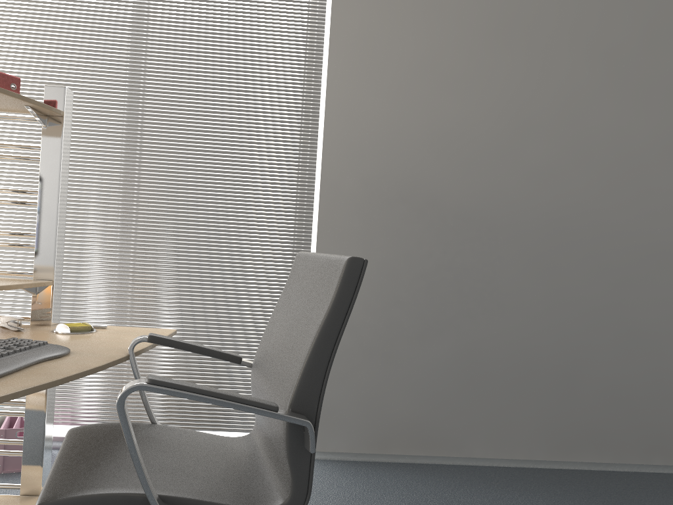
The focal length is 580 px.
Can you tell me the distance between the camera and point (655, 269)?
307cm

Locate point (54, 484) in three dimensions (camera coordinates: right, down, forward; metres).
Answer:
(-0.58, 0.48, 1.20)

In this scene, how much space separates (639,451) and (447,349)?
1.17m

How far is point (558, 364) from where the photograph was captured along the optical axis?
3.04 meters

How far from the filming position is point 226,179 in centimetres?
298

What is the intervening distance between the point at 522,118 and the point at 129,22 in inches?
81.0

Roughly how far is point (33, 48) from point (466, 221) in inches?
92.5

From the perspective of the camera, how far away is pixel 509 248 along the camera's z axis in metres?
3.01

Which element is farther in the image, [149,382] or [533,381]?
[533,381]

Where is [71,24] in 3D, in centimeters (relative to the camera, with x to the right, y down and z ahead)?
(-133, -114, 292)

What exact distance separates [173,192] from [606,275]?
89.7 inches

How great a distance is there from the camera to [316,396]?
127 cm

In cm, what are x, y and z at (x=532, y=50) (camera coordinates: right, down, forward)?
(101, -104, 301)

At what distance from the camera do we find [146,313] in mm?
2958

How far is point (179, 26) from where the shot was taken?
2.96 meters

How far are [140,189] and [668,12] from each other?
9.50ft

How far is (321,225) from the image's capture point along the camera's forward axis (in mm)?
2947

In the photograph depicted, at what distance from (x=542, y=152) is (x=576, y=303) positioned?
80cm

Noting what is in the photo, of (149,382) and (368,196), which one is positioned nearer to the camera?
(149,382)

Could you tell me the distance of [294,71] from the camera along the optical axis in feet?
9.83

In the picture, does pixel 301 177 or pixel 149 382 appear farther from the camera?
pixel 301 177
